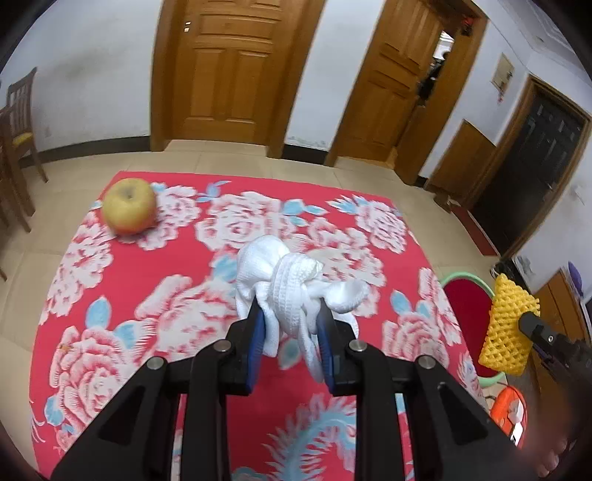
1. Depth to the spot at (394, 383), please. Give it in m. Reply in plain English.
The spot at (394, 383) has a depth from the camera of 0.061 m.
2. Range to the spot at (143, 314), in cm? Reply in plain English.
From where the picture was taken, the spot at (143, 314) is about 17.8 cm away.
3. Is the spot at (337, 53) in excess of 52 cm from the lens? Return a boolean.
true
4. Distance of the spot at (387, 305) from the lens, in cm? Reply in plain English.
In camera coordinates, the spot at (387, 305) has a depth of 26.1 cm.
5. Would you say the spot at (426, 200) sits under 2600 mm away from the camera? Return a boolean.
true
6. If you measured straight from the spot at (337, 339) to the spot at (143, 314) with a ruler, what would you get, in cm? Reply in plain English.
The real-world distance between the spot at (337, 339) and the spot at (143, 314) is approximately 19.2 cm.
